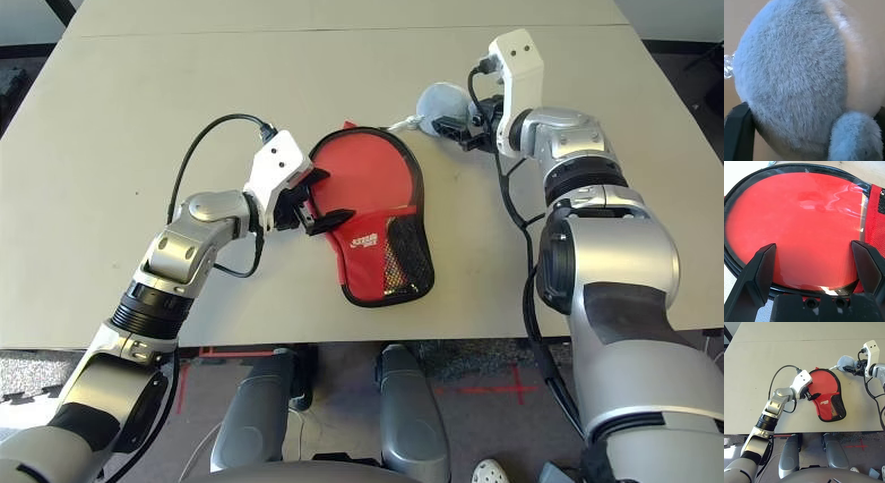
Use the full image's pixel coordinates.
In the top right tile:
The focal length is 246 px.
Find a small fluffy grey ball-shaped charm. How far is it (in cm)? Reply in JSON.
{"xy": [808, 101], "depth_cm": 8.3}
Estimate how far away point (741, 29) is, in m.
0.191
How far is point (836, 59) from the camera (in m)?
0.084
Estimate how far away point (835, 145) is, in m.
0.072
